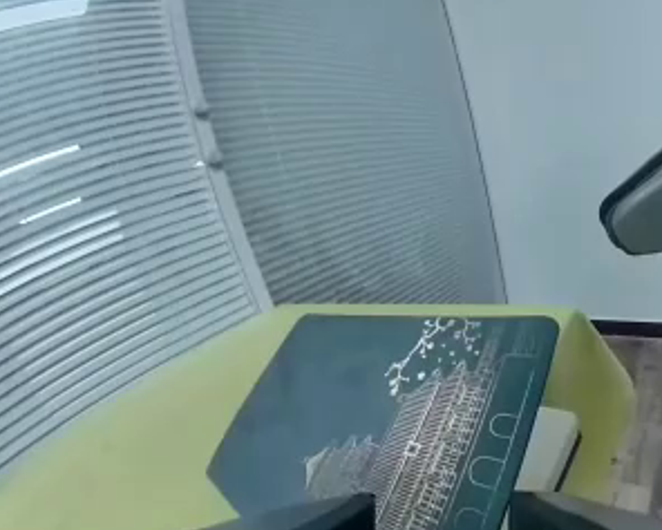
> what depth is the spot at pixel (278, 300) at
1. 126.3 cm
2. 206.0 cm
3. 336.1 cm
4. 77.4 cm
4.
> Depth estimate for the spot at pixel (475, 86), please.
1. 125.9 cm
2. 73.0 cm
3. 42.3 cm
1.
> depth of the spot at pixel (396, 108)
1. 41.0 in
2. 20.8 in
1.
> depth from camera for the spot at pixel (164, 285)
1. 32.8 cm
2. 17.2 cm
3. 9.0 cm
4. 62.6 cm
4.
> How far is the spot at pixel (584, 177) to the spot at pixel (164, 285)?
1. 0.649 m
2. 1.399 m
2.
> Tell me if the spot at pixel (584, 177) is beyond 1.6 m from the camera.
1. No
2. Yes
1.
